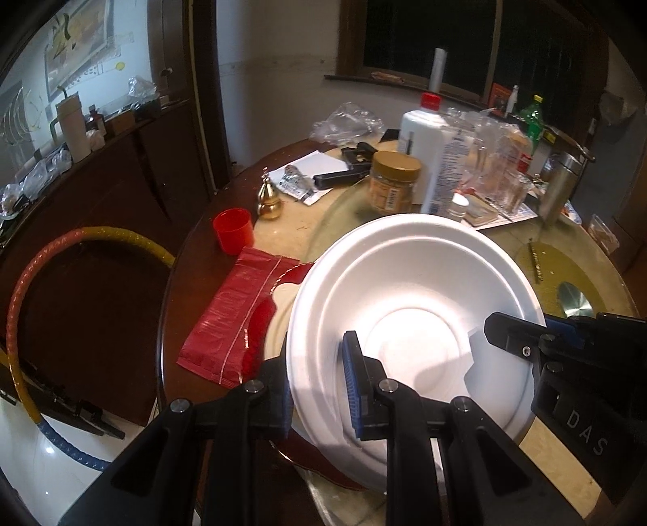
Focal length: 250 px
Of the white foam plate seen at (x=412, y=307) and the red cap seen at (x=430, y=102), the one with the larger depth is the red cap.
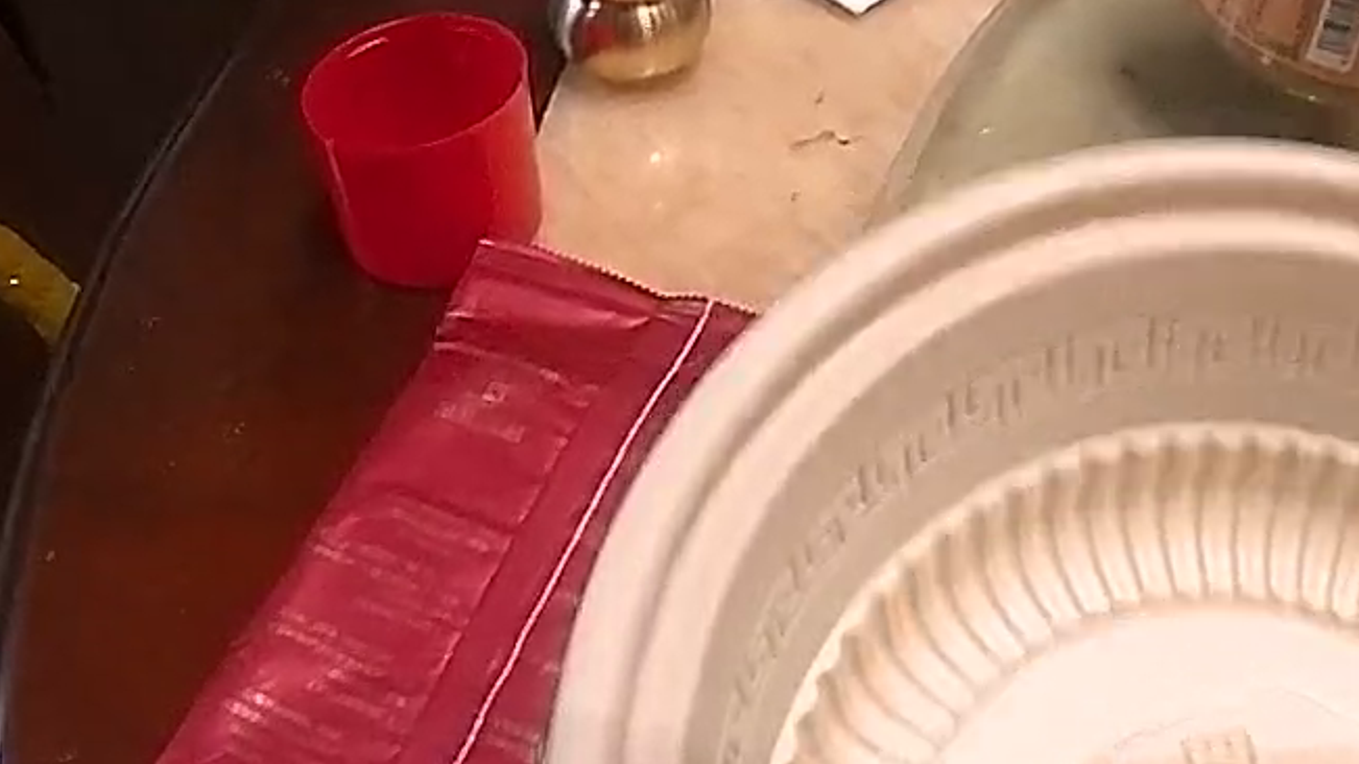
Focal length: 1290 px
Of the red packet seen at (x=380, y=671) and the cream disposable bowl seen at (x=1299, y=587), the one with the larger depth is the red packet.
